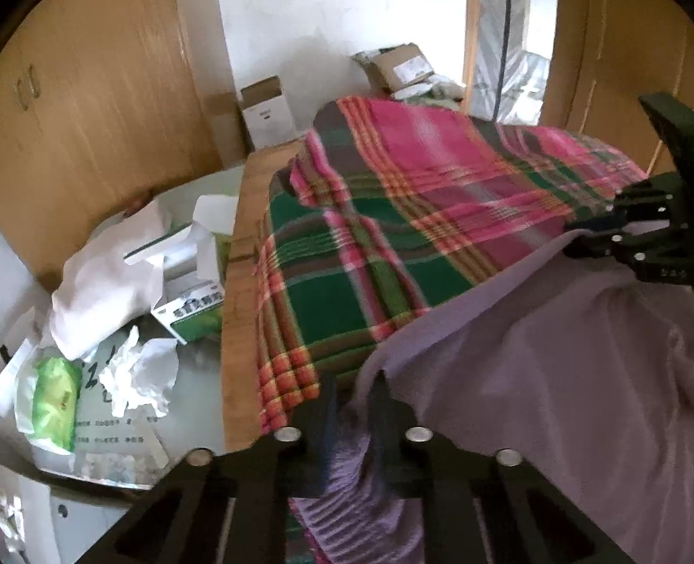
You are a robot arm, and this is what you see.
| closest to lens, the spot at (197,143) or the spot at (215,291) | The spot at (215,291) |
| real distance the spot at (168,196) to the spot at (215,291) | 401 mm |
| nearer of the spot at (154,114) and the spot at (359,217) | The spot at (359,217) |
| shallower of the spot at (441,155) and the spot at (168,196) | The spot at (441,155) |
| the spot at (516,360) camera range | 127 mm |
| spatial distance the spot at (154,114) to the spot at (516,360) | 704 mm |
